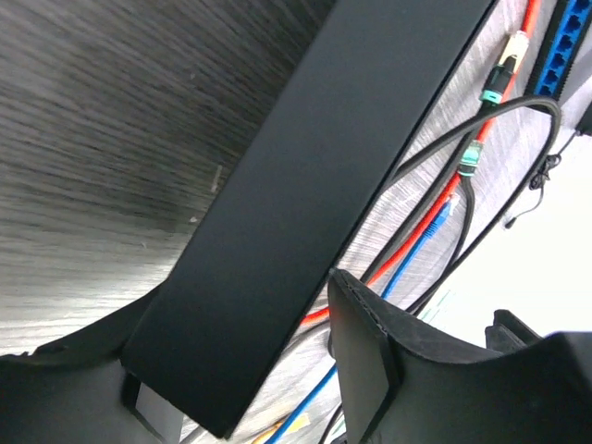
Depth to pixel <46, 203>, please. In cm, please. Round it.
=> ~10 centimeters
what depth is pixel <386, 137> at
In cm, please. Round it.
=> ~8 centimeters
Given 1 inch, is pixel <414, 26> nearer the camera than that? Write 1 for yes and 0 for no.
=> 0
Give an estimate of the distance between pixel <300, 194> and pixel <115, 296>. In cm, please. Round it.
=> ~10 centimeters
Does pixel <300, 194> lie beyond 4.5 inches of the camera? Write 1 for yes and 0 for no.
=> 0
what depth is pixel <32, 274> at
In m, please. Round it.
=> ~0.11 meters
